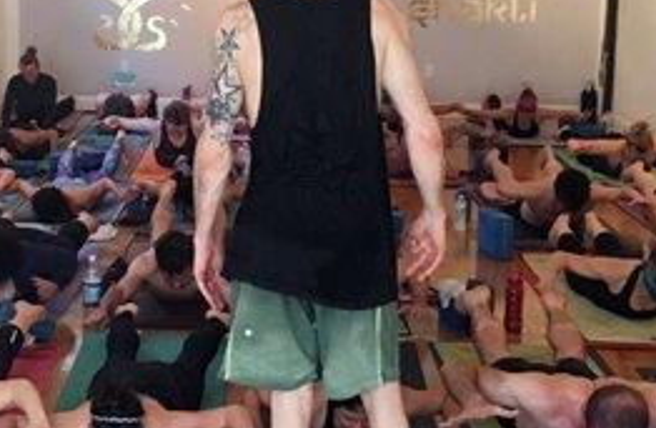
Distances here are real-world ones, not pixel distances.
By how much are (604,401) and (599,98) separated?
36.1 feet

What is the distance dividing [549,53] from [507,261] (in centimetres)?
743

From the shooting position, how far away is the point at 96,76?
16.3 metres

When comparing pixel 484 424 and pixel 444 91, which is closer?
pixel 484 424

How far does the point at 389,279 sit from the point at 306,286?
24cm

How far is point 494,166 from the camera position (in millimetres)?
10790

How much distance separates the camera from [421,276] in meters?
4.09

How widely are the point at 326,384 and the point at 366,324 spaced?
0.70 ft

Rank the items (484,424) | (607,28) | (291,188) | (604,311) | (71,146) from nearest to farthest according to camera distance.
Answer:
1. (291,188)
2. (484,424)
3. (604,311)
4. (71,146)
5. (607,28)

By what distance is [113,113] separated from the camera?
14403 mm

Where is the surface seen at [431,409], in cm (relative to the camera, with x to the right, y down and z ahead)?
(43, 81, 600)

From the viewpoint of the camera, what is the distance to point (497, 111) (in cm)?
1470

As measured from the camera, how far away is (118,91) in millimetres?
16169

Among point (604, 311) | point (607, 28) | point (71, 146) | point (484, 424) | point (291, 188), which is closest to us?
point (291, 188)

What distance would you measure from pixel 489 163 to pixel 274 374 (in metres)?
7.22

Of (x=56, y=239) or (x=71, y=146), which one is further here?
(x=71, y=146)

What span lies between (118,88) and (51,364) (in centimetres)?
984

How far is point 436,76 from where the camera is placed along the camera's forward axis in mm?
16387

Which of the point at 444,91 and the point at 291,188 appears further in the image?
the point at 444,91

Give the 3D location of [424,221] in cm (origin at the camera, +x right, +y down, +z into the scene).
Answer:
(27, 2, 410)

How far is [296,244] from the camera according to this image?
3.94 meters

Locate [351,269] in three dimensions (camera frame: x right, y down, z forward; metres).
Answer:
(0.06, 0.15, 3.97)

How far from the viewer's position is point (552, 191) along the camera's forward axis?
32.0 feet
